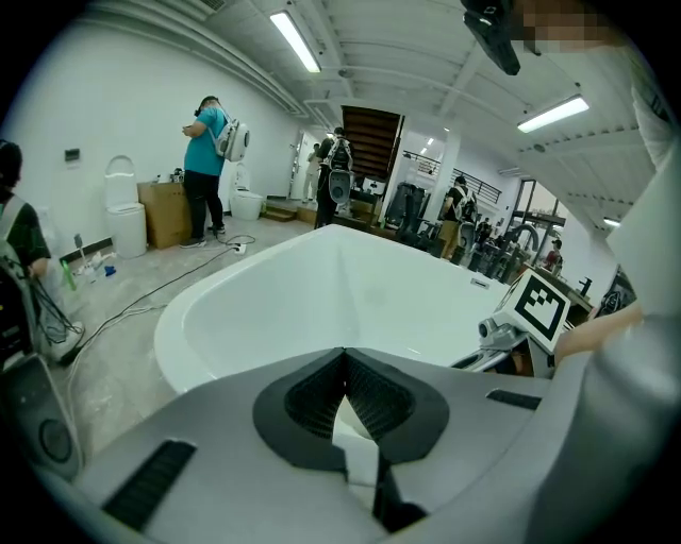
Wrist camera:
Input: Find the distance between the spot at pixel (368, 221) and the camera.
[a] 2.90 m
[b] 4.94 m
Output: [a]
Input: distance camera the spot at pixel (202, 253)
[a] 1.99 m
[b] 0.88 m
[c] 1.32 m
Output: [c]
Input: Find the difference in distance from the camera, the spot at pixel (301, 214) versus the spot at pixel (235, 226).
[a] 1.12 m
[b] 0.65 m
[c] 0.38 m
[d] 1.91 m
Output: [a]
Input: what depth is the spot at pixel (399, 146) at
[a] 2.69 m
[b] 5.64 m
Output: [a]
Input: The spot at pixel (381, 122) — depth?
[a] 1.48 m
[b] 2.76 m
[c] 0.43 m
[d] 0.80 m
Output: [b]
